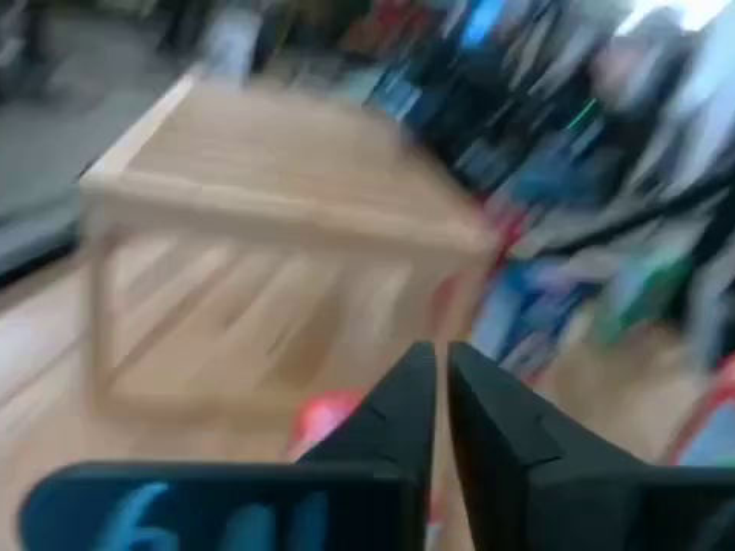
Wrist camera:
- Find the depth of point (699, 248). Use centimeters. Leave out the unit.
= 65.8
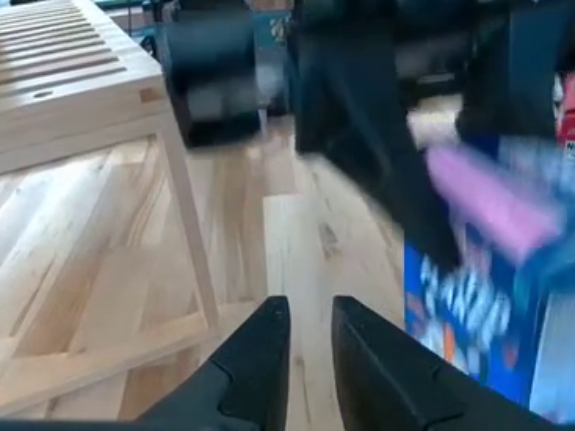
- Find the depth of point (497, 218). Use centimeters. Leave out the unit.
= 12.4
